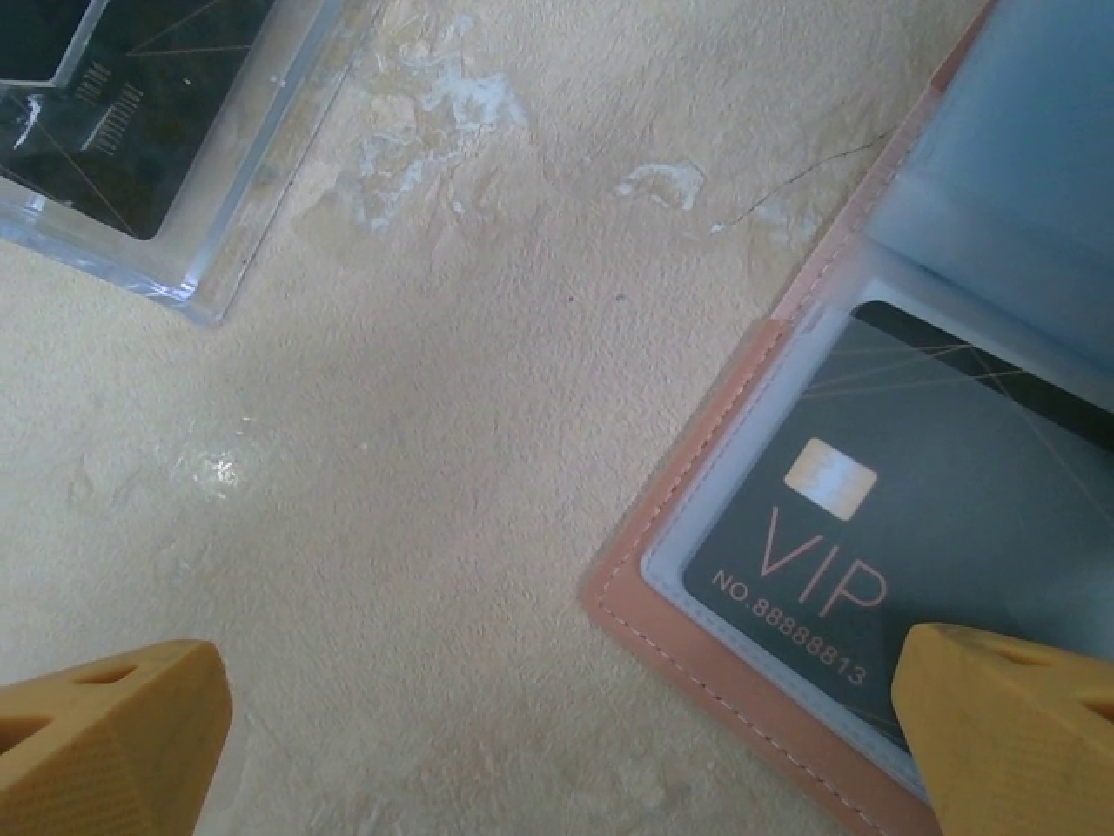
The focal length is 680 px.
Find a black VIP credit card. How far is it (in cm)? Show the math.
Pixel: (933, 486)
Endpoints: (839, 701), (1051, 385)
Size in the image = √((1051 − 839)² + (701 − 385)²) = 381 px
Real size ≈ 5.4 cm
Depth = focal length × real size ÷ size in the image = 680 × 5.4 ÷ 381 = 9.6 cm
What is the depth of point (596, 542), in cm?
11.8
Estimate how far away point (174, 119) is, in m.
0.14
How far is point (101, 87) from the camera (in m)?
0.12
